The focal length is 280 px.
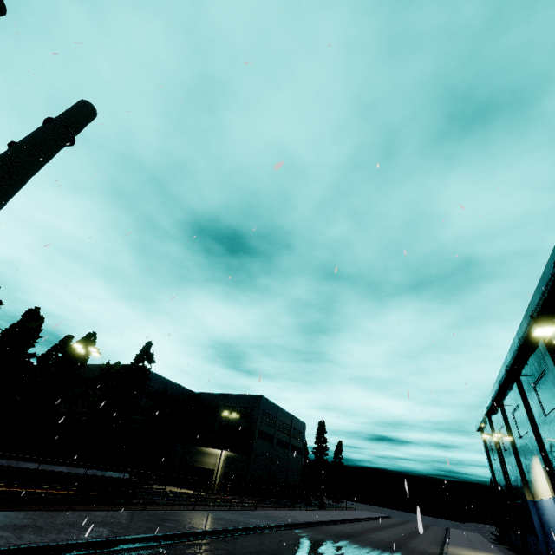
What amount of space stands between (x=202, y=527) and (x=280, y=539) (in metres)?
5.72

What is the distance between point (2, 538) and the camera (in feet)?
30.2

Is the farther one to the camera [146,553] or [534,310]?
[534,310]

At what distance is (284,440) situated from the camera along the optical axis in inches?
2301

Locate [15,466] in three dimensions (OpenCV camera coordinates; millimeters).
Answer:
(-13227, 9510, 13992)

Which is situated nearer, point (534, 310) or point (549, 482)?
point (534, 310)

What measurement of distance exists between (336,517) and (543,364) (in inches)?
1275

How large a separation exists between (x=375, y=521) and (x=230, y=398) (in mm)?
31166

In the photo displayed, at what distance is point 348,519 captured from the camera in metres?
37.0

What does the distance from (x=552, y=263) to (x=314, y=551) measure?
22171 millimetres

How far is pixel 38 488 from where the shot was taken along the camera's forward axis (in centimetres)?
1823

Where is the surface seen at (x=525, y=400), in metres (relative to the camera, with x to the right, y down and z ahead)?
(23.29, 11.55, 26.11)

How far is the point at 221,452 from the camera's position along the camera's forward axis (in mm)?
39188

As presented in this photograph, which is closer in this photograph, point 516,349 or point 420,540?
point 516,349

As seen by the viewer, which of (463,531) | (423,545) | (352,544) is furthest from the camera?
(463,531)

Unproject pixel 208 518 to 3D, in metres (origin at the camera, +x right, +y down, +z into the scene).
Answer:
(-4.88, 17.03, 19.64)

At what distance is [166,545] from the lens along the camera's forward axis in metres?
12.8

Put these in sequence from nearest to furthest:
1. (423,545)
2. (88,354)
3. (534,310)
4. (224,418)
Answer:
(534,310), (423,545), (88,354), (224,418)

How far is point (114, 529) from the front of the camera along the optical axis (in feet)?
41.3

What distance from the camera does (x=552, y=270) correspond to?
48.5 feet

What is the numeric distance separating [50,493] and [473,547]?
41.5m

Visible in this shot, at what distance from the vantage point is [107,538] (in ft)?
36.1

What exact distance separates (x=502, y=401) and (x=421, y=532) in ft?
133
